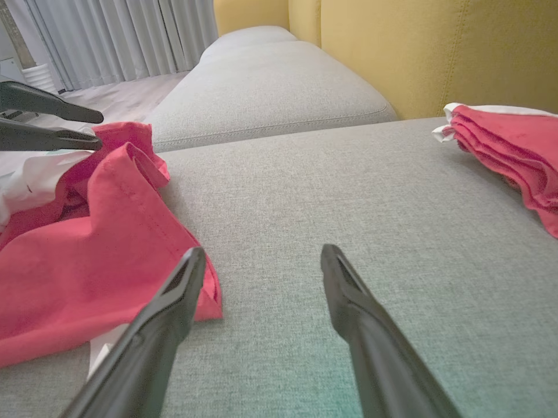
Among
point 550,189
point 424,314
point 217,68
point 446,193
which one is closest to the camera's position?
point 424,314

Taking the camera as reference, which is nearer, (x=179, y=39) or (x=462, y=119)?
(x=462, y=119)

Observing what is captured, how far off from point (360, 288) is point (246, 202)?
165 mm

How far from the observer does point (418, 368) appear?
0.060 meters

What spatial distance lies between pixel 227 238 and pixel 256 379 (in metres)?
0.099

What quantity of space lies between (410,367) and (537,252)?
17.6cm

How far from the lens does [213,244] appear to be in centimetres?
20.0

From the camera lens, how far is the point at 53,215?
197 mm

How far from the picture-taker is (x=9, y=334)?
0.457ft

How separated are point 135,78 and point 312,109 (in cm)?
353.7

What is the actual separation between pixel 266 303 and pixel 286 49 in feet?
3.666

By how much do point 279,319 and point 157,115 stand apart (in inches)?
23.81

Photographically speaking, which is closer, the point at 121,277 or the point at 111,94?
the point at 121,277

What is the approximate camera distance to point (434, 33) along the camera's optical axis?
0.492 meters

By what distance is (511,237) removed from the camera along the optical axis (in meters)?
0.190

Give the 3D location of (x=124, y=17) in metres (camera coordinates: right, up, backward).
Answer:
(-1.637, 2.029, -3.017)

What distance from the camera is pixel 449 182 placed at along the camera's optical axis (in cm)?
24.6

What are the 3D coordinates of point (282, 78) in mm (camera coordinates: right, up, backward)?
(6, 307, -699)

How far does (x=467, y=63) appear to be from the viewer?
476 millimetres

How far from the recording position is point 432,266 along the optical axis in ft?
0.570

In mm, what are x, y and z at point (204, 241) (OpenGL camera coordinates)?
(-54, -24, -202)

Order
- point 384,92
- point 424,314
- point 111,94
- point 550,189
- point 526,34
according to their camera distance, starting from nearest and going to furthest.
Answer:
point 424,314
point 550,189
point 526,34
point 384,92
point 111,94
